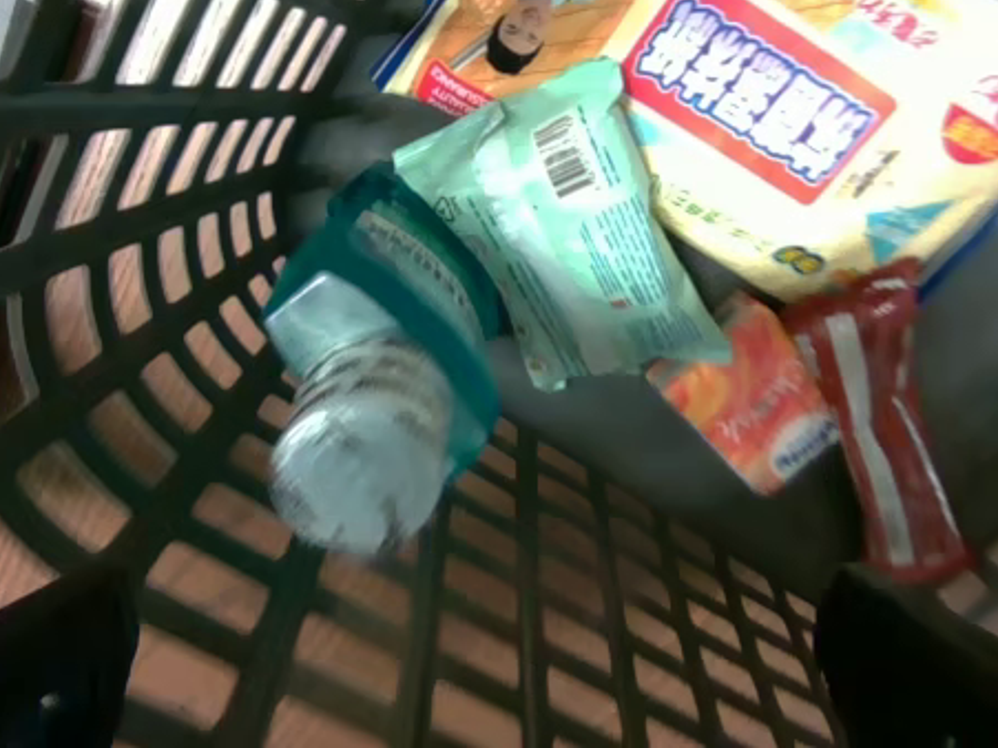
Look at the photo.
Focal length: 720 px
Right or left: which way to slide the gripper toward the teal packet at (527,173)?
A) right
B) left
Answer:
A
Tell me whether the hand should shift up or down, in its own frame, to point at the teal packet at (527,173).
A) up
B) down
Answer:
A
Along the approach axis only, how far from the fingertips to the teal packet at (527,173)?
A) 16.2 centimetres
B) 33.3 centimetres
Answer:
A
